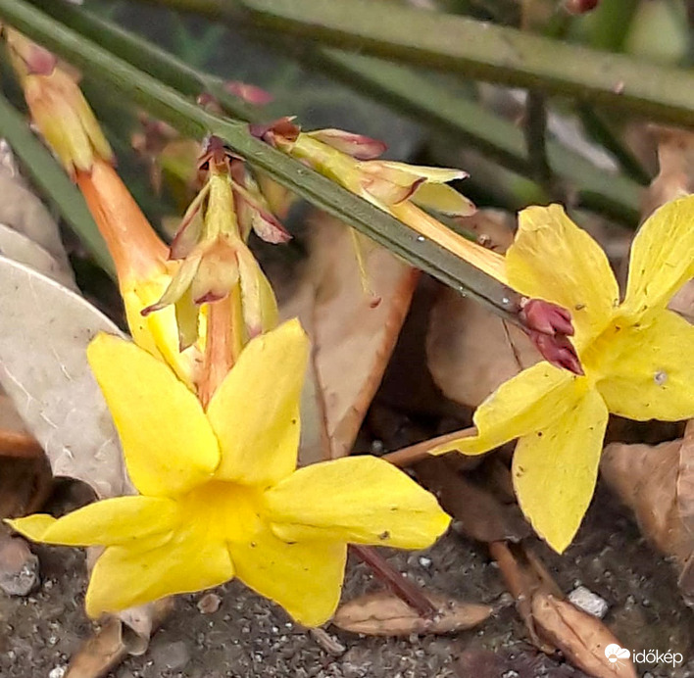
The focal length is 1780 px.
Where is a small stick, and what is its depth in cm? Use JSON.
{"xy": [424, 448], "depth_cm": 12.3}
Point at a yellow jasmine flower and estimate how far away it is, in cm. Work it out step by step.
Location: (231, 489)
Edge pixels: (12, 520), (447, 520)
Size in the image = 447 - 12 = 435 px
True size ≈ 2.3 cm
Depth = focal length * true size / size in the image = 1780 * 2.3 / 435 = 9.4 cm
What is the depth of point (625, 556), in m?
0.12
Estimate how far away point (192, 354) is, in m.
0.10
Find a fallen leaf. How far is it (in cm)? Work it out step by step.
Location: (345, 334)
Edge pixels: (331, 458), (347, 228)
Size in the image = sqrt((347 - 331)^2 + (458 - 228)^2) = 231 px
True size ≈ 1.6 cm
Depth = focal length * true size / size in the image = 1780 * 1.6 / 231 = 12.3 cm
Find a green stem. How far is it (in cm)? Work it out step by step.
Location: (474, 126)
Edge pixels: (292, 50), (636, 206)
Size in the image = sqrt((636 - 292)^2 + (206 - 50)^2) = 378 px
True size ≈ 2.9 cm
Depth = focal length * true size / size in the image = 1780 * 2.9 / 378 = 13.7 cm
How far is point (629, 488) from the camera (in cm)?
12.3
